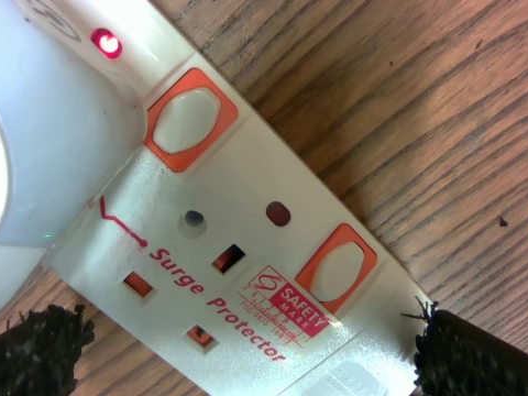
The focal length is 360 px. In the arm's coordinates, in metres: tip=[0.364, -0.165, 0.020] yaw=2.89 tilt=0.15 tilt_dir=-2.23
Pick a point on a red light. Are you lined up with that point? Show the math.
Red light: at (106, 43)
Spot straight below the gripper: (253, 326)
Offset right in the picture: about -0.031 m
Offset up in the picture: about 0.069 m
Picture right, in the arm's axes = (cos(yaw), sin(yaw)) = (cos(2.89), sin(2.89)) = (-0.969, 0.249)
Picture up, in the arm's axes = (-sin(yaw), cos(yaw)) = (-0.249, -0.969)
Move = offset right * picture right + offset up * picture up = -0.031 * (-0.969, 0.249) + 0.069 * (-0.249, -0.969) = (0.013, -0.075) m
New position = tip + move = (0.364, -0.165) + (0.013, -0.075) = (0.377, -0.240) m
Distance to move = sqrt(0.013^2 + (-0.075)^2) = 0.076 m
Lined up (within 0.02 m)? 0.076 >= 0.02, so no
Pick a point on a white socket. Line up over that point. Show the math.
White socket: at (237, 259)
Spot straight below the gripper: (253, 326)
Offset right in the picture: about -0.004 m
Offset up in the picture: about 0.020 m
Picture right, in the arm's axes = (cos(yaw), sin(yaw)) = (cos(2.89), sin(2.89)) = (-0.969, 0.249)
Picture up, in the arm's axes = (-sin(yaw), cos(yaw)) = (-0.249, -0.969)
Move = offset right * picture right + offset up * picture up = -0.004 * (-0.969, 0.249) + 0.020 * (-0.249, -0.969) = (-0.001, -0.020) m
New position = tip + move = (0.364, -0.165) + (-0.001, -0.020) = (0.363, -0.185) m
Distance to move = sqrt((-0.001)^2 + (-0.020)^2) = 0.02002 m
Lined up before the move (within 0.02 m)? 0.02002 >= 0.02, so no
